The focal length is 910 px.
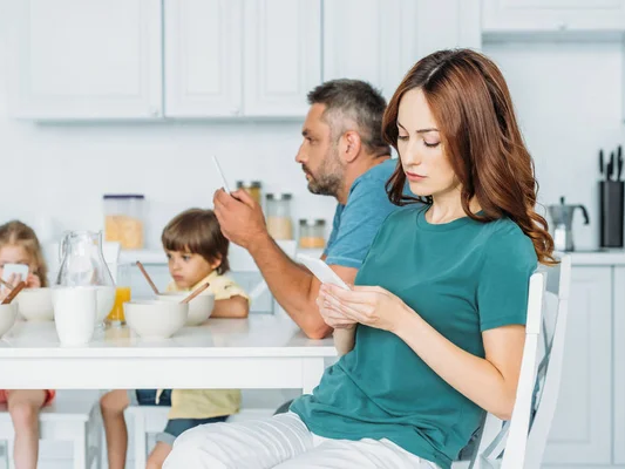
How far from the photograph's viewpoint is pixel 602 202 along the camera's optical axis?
3697mm

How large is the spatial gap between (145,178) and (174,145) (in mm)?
186

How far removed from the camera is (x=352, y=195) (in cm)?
197

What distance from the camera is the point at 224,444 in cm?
136

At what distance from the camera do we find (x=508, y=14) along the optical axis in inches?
138

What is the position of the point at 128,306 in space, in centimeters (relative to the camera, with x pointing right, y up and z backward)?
(-35, -14, -175)

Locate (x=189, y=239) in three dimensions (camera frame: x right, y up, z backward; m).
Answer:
(-0.35, -0.01, -2.55)

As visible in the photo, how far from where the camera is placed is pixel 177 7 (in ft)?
11.6

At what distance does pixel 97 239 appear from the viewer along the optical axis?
1.85 metres

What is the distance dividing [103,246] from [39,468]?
1328 millimetres

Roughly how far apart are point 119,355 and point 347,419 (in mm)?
447

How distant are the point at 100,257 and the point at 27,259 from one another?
1.07 metres

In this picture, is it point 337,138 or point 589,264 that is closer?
point 337,138

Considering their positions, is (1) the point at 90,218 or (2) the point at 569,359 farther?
(1) the point at 90,218

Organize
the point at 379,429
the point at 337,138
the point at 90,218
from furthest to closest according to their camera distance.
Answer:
the point at 90,218 > the point at 337,138 > the point at 379,429

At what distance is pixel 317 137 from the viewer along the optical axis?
223 cm

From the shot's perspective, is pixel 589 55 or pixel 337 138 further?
pixel 589 55

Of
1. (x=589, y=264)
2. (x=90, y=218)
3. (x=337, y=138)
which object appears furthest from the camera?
(x=90, y=218)

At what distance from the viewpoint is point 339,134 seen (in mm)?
2211

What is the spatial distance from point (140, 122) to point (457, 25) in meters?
1.40

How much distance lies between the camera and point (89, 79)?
358 centimetres

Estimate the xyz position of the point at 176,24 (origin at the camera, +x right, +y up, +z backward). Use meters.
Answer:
(-0.53, 0.82, -3.54)

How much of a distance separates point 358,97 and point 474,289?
3.09 ft
